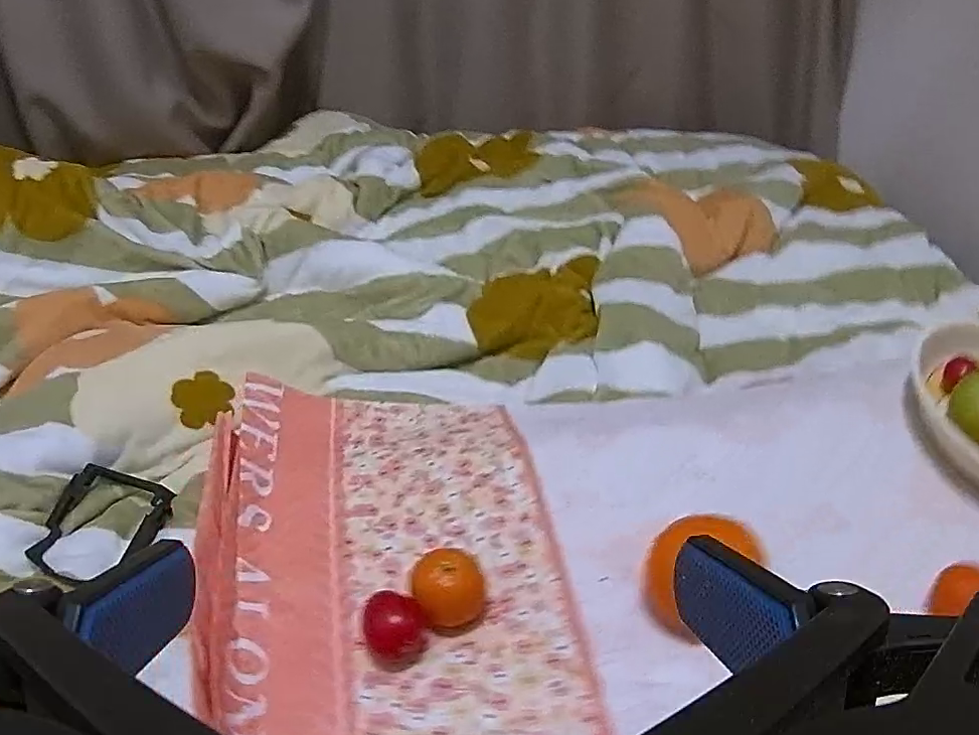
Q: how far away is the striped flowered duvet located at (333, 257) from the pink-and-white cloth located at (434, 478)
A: ~577 mm.
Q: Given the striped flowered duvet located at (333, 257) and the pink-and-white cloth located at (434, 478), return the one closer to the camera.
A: The pink-and-white cloth.
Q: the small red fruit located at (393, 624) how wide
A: ~29 mm.
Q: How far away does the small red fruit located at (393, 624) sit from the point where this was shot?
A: ~321 mm.
